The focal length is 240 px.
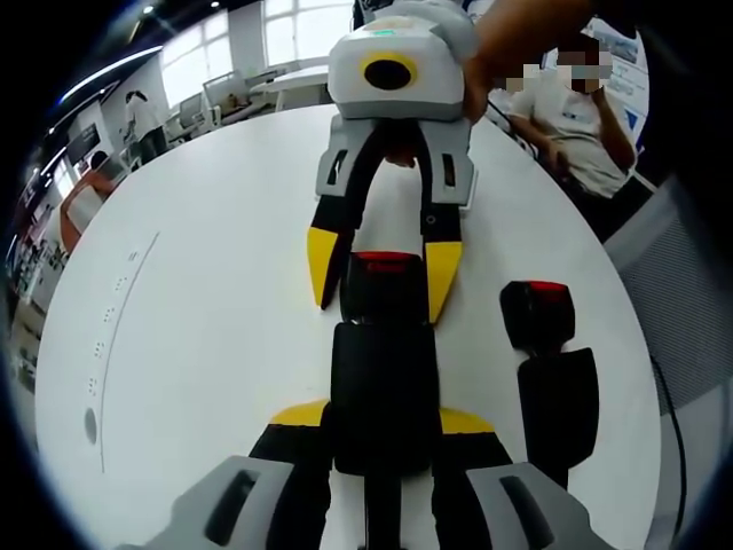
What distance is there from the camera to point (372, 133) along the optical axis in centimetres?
13.3

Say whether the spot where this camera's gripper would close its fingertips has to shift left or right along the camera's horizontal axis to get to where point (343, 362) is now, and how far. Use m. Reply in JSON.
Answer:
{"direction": "left", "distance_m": 0.020}

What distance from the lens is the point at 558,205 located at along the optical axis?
0.245 meters

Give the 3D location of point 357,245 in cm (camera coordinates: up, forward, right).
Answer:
(4.0, 18.6, -1.6)

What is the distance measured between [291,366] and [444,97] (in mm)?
179

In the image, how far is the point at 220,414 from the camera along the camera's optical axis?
11.3 centimetres

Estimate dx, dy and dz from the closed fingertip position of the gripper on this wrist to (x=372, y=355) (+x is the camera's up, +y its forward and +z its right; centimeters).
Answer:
(3.1, -0.5, -0.6)

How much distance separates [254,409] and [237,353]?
0.128ft

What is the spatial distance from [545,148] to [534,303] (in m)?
0.866

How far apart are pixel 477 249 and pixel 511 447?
0.152 m

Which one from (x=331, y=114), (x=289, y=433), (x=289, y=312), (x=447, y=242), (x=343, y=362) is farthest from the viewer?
(x=331, y=114)

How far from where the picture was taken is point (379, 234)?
7.59 inches

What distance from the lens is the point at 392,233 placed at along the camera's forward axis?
194 millimetres

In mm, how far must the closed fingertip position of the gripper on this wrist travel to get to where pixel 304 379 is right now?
50

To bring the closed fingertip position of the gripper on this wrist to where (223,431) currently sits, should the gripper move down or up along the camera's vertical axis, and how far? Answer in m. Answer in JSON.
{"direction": "down", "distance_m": 0.022}

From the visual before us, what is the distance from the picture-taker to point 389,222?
201 millimetres

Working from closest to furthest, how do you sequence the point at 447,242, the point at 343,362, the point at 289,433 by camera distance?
the point at 289,433 < the point at 343,362 < the point at 447,242

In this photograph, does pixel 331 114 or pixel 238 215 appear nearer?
pixel 238 215

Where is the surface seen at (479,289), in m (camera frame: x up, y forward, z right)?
(0.006, 0.167, 0.073)

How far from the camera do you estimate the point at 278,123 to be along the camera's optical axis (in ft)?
1.268

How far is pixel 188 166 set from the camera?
307 millimetres

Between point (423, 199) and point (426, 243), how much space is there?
29mm

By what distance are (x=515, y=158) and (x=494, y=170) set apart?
10.0cm

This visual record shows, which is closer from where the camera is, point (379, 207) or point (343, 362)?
point (343, 362)

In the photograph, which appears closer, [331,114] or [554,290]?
[554,290]

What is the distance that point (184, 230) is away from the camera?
0.201 m

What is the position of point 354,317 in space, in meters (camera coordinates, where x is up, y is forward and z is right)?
(-0.012, 0.137, -0.014)
